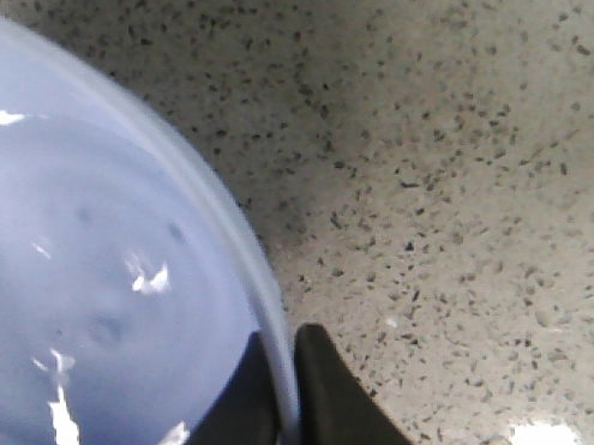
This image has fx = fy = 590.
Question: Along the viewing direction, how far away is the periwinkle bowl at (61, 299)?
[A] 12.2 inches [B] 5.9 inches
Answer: [B]

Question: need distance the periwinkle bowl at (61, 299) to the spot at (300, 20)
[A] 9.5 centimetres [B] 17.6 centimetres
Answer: [A]

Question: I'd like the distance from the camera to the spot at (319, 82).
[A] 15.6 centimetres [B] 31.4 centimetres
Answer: [A]

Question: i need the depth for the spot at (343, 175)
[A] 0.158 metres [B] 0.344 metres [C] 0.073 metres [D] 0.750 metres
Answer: [A]

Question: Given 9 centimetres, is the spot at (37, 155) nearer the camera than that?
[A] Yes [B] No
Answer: [B]

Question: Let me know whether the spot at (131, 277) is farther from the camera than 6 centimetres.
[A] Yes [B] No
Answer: [A]

